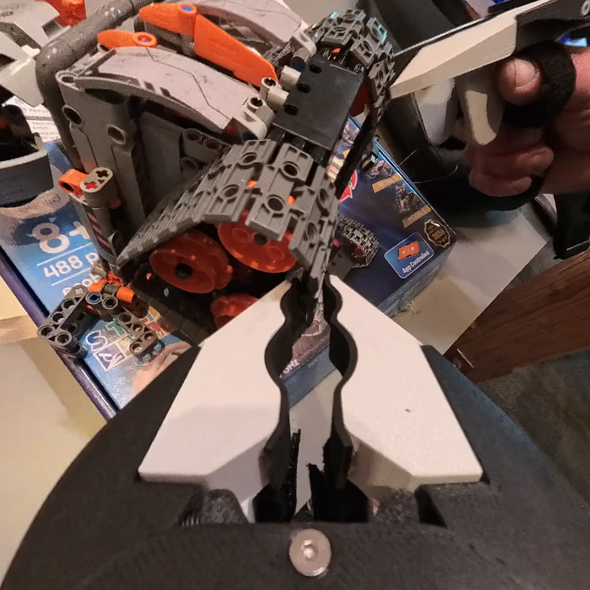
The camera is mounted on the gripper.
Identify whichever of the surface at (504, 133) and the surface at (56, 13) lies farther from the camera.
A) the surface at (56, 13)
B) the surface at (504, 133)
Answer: B
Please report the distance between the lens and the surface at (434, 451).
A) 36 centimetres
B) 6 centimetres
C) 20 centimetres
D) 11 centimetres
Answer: B
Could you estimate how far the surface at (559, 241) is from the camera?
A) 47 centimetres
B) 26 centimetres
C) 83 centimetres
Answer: A
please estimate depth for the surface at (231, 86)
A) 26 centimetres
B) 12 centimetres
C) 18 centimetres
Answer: B
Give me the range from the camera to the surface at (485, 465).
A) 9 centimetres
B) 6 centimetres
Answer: B
